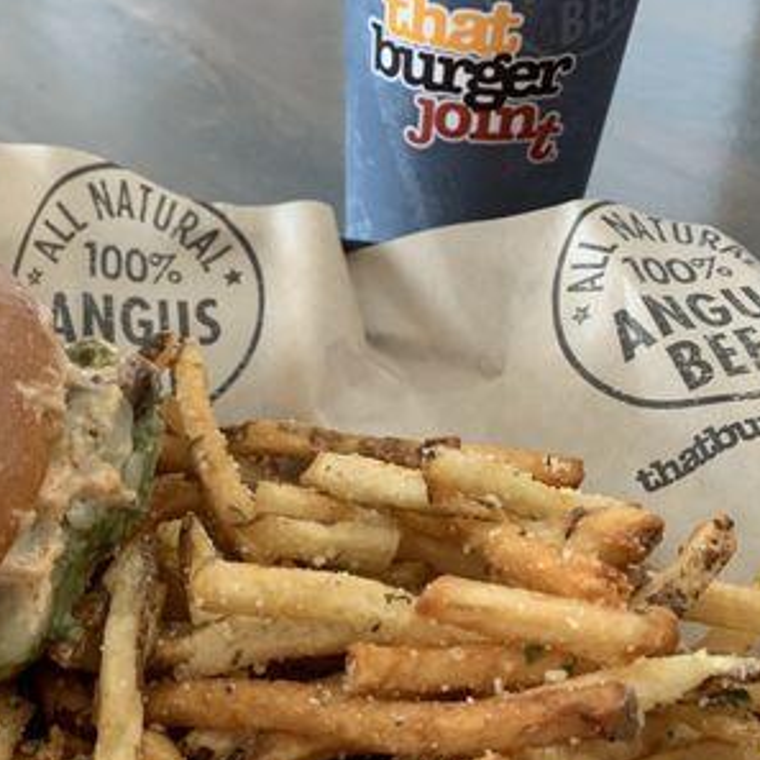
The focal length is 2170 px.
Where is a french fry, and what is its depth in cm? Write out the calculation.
Position in the image: (397, 715)
Opposite edges: (147, 704), (633, 725)
Apparent size = √((633 − 147)² + (725 − 704)²) = 486 px
True size ≈ 9.0 cm
Distance = focal length × true size / apparent size = 2170 × 9.0 / 486 = 40.2 cm
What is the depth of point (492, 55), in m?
0.51
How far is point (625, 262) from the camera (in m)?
0.51
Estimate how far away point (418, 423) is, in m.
0.52
